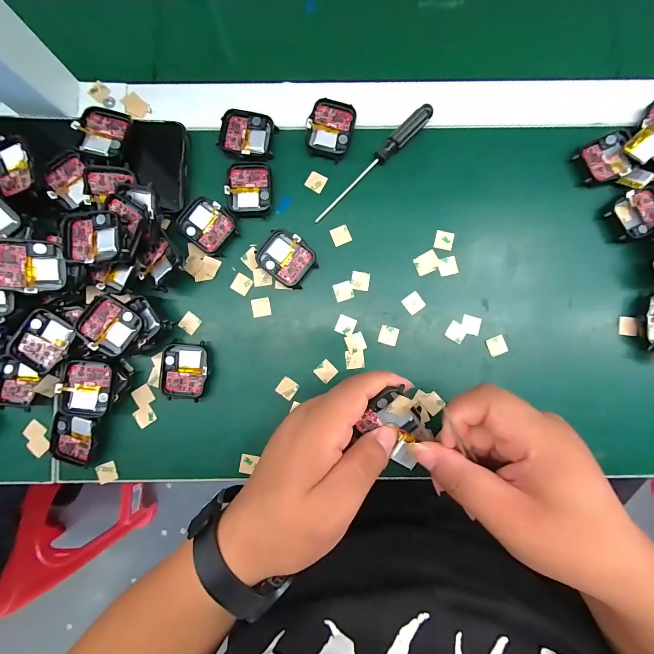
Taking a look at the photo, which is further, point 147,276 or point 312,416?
point 147,276

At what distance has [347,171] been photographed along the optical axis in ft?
0.858

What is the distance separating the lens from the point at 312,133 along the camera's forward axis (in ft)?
0.843

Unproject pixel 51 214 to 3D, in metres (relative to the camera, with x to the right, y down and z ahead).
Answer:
(-0.217, -0.089, 0.241)

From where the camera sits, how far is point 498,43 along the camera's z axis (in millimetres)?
1040

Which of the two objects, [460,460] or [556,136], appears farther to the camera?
[556,136]

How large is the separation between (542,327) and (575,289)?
4.4cm

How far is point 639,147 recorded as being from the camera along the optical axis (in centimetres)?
24.6

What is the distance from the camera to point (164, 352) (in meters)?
0.246

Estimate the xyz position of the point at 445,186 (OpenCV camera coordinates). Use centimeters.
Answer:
(10.4, -12.3, 26.8)

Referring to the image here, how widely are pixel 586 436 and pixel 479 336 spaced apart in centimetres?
12.0

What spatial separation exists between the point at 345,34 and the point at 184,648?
1045mm

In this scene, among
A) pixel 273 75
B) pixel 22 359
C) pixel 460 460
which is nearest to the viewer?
pixel 460 460

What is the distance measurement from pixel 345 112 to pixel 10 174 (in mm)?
266

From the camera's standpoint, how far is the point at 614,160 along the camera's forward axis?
0.253 metres

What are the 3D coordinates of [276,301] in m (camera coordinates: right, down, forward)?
(-0.043, -0.021, 0.258)

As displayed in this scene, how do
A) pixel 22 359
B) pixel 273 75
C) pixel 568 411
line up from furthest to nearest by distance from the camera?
1. pixel 273 75
2. pixel 568 411
3. pixel 22 359

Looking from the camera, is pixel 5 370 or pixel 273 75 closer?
pixel 5 370

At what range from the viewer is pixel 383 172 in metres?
0.261

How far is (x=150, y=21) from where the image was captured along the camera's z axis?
0.551m

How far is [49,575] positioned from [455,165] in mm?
991

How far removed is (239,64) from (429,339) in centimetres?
76.4

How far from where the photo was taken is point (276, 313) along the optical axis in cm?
25.8
